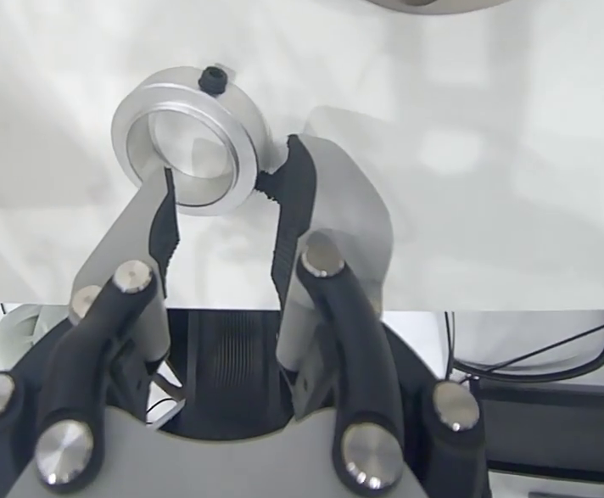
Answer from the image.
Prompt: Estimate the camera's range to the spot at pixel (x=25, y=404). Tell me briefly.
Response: Close to 6.5 centimeters.

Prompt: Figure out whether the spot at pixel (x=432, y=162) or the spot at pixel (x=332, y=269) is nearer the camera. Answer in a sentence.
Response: The spot at pixel (x=332, y=269) is nearer the lens.

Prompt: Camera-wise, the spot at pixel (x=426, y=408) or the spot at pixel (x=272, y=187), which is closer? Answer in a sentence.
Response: The spot at pixel (x=426, y=408) sits closer.

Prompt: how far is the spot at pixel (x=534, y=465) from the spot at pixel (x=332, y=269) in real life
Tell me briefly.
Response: 149.6 centimeters

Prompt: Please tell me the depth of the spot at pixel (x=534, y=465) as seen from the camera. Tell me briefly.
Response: Looks like 130.0 centimeters.

